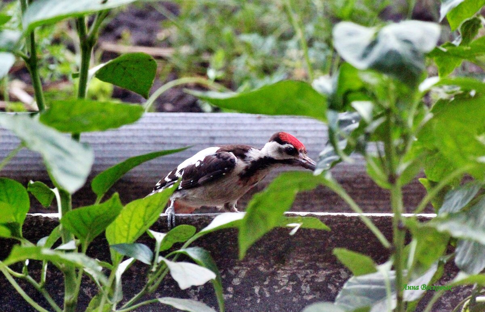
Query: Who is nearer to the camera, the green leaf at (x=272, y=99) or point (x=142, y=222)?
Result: the green leaf at (x=272, y=99)
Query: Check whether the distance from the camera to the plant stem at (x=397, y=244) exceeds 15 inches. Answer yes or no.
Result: yes
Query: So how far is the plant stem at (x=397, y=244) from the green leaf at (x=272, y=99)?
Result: 7.3 inches
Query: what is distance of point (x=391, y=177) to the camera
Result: 31.3 inches
